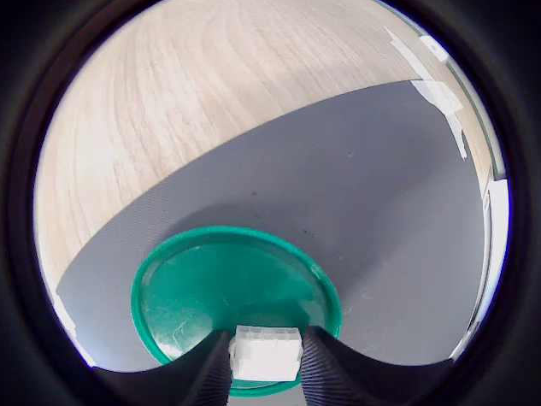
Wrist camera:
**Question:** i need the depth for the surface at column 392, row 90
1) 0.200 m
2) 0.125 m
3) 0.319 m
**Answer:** 2) 0.125 m

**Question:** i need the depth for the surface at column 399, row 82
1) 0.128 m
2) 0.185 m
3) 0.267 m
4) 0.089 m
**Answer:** 1) 0.128 m

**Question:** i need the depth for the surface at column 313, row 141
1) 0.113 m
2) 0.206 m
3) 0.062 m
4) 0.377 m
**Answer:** 1) 0.113 m

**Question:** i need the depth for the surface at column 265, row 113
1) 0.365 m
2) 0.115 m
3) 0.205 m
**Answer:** 2) 0.115 m

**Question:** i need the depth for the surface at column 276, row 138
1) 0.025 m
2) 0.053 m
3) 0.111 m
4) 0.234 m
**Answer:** 3) 0.111 m

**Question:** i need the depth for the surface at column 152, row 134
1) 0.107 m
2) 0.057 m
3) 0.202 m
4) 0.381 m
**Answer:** 1) 0.107 m

